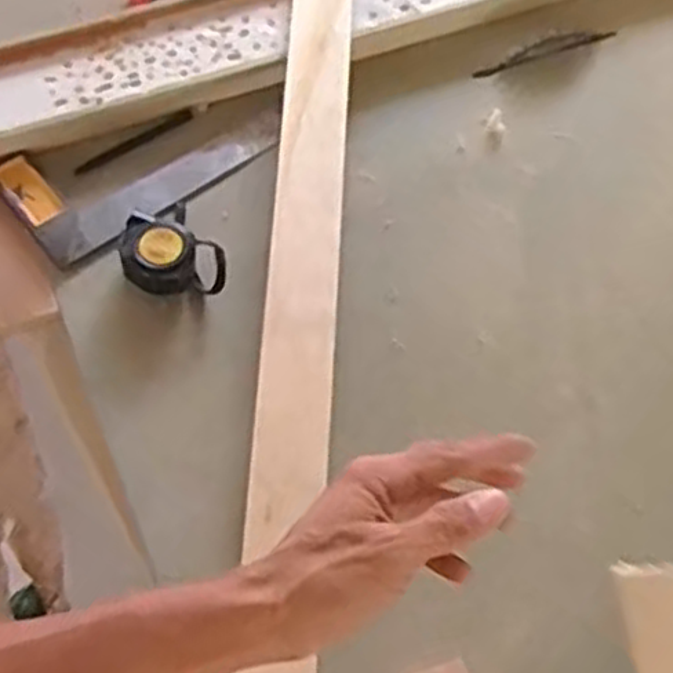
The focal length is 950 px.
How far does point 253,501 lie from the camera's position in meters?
0.674

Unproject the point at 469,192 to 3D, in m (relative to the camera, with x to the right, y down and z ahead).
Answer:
(0.114, -0.126, 0.843)

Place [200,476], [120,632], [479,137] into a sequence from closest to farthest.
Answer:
[120,632] → [200,476] → [479,137]

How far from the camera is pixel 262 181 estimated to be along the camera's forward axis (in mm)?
833

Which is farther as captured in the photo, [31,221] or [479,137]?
[479,137]

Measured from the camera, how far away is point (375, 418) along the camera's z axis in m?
0.721

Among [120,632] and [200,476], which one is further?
[200,476]

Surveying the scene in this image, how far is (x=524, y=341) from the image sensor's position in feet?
2.574

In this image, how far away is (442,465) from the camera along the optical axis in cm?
48.0

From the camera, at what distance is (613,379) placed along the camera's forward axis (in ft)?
2.541

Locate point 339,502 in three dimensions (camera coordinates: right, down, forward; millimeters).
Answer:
(1, 78, 448)

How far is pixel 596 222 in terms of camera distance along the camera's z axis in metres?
0.838

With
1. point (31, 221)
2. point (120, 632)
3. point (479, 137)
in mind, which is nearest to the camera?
point (120, 632)

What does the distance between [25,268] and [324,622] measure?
0.450 meters

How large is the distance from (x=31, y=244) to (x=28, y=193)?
5.3cm

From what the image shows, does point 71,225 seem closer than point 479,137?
Yes

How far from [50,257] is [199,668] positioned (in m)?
0.443

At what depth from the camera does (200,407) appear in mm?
728

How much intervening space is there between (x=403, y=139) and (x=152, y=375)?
12.22 inches

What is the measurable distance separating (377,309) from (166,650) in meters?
0.404

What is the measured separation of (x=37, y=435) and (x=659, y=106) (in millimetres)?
1045

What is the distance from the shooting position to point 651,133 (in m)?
0.885

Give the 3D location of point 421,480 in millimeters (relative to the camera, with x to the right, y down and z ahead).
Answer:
(40, 71, 475)
